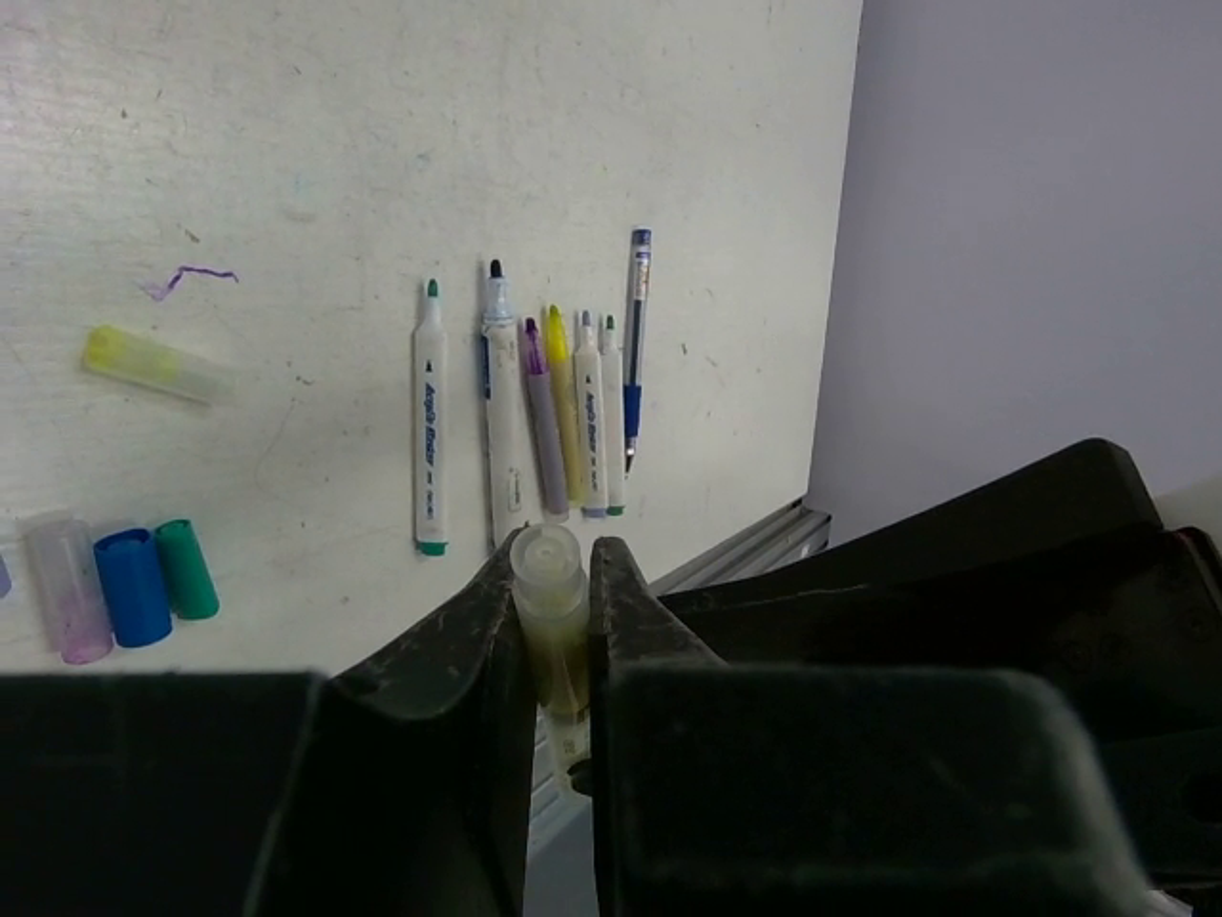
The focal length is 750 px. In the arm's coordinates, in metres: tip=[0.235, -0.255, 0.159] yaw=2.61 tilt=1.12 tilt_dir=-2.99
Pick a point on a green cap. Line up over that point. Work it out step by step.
Green cap: pixel (184, 568)
Spot straight below the gripper: (176, 449)
Offset right in the picture ≈ -0.007 m
Offset up in the picture ≈ -0.034 m
Picture right, in the arm's axes = (cos(yaw), sin(yaw)) = (cos(2.61), sin(2.61)) = (-0.862, 0.507)
Picture up, in the arm's axes = (-sin(yaw), cos(yaw)) = (-0.507, -0.862)
Move = offset right · picture right + offset up · picture up = -0.007 · (-0.862, 0.507) + (-0.034) · (-0.507, -0.862) = (0.023, 0.026) m
Goal = tip + move = (0.235, -0.255) + (0.023, 0.026) = (0.258, -0.229) m
Length of the move = √(0.023² + 0.026²) = 0.035 m
Lined up before moving (within 0.02 m)? 0.035 ≥ 0.02, so no
